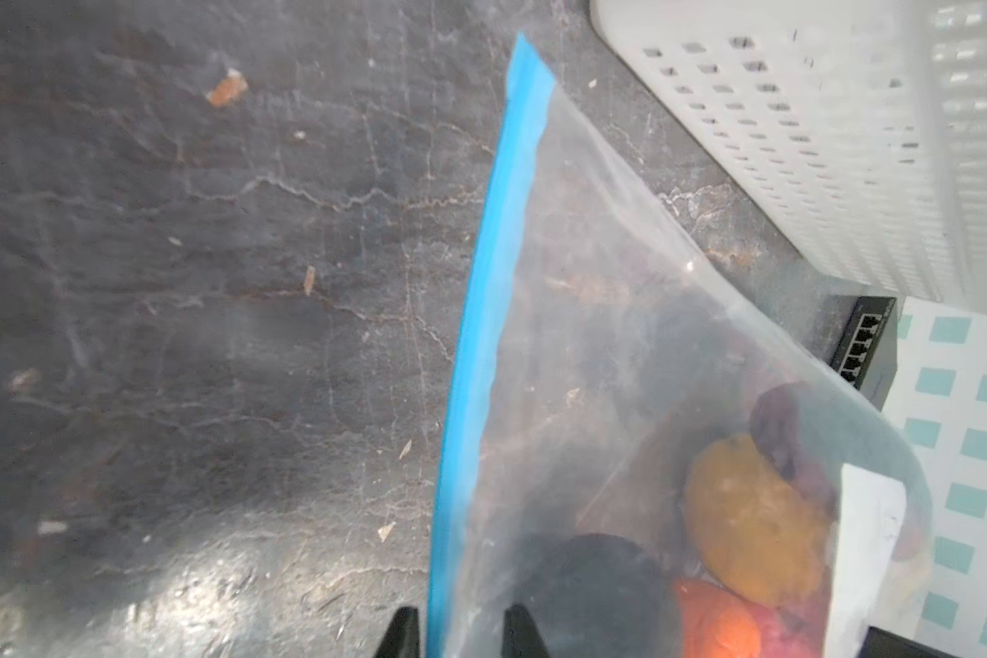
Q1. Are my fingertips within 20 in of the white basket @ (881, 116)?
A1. Yes

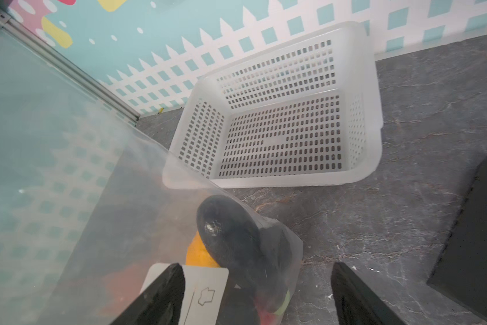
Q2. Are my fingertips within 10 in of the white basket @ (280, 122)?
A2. No

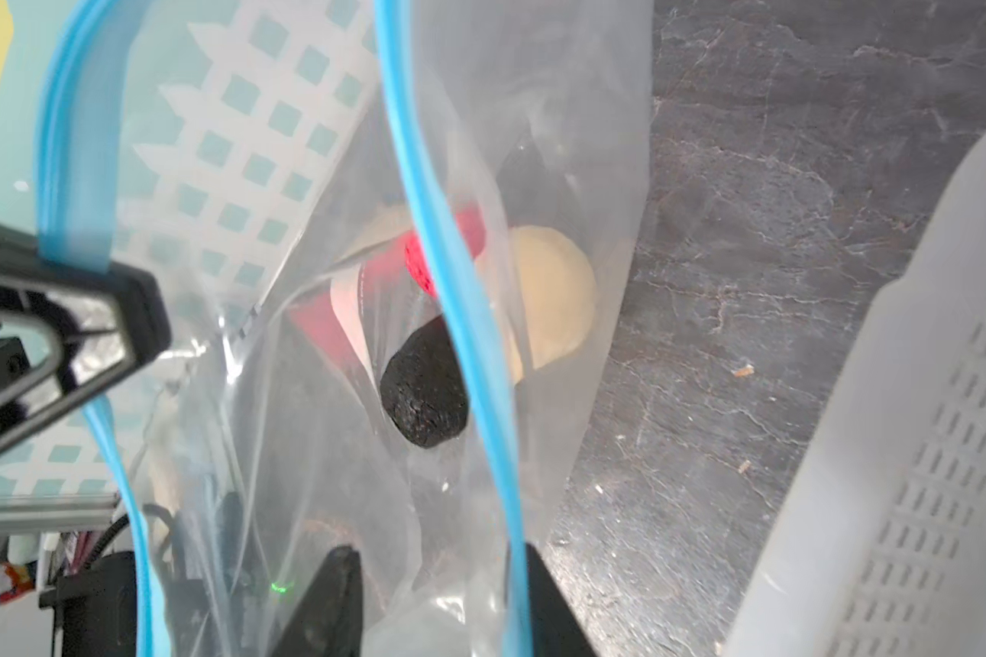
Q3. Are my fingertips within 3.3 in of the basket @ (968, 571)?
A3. No

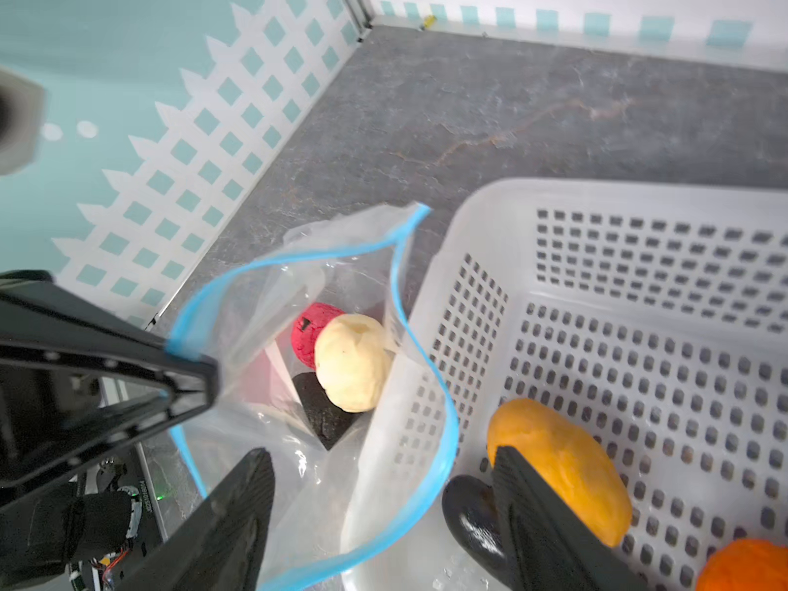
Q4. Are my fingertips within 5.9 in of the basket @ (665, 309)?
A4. No

